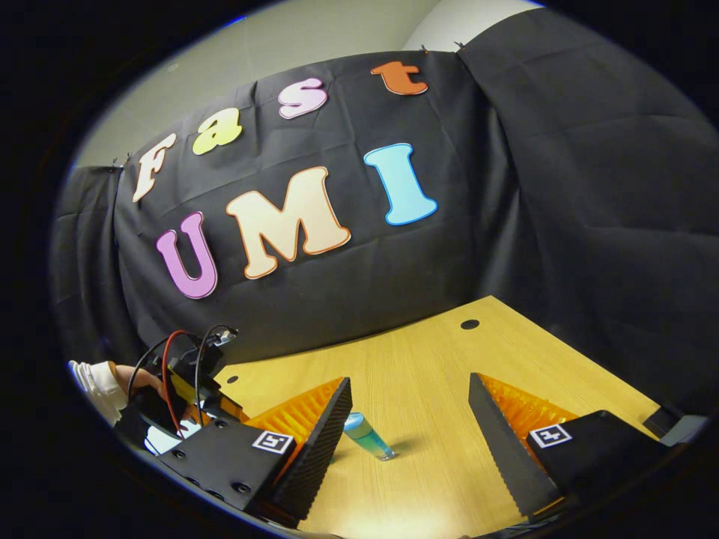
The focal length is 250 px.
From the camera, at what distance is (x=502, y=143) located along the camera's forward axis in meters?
0.733

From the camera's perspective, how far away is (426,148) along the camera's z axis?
745mm

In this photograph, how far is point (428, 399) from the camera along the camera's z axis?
41.5 centimetres

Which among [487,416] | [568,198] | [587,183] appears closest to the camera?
[487,416]

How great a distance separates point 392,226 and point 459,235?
23.5 cm

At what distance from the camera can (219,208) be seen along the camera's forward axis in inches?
29.14

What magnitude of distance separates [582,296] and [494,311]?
1.291 ft

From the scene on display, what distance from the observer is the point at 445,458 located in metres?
0.247

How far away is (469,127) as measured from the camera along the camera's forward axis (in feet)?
2.371

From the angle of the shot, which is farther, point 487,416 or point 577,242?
point 577,242

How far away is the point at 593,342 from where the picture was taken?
551 millimetres

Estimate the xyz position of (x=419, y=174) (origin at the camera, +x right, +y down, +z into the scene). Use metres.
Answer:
(0.190, -0.375, 0.750)

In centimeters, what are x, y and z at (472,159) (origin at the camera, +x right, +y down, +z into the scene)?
(40.0, -47.7, 74.2)

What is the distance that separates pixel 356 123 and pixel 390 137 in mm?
145

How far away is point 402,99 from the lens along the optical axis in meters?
0.735

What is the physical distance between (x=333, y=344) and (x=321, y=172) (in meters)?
0.675

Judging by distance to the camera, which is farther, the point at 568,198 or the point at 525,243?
the point at 525,243

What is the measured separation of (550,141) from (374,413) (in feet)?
3.505

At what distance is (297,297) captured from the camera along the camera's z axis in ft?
2.542

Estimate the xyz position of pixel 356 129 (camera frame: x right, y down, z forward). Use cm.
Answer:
(-4.1, -58.0, 74.9)

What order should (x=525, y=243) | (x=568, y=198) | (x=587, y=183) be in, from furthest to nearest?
(x=525, y=243) → (x=568, y=198) → (x=587, y=183)

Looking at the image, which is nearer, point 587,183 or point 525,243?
point 587,183

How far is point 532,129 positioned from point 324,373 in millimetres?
1191
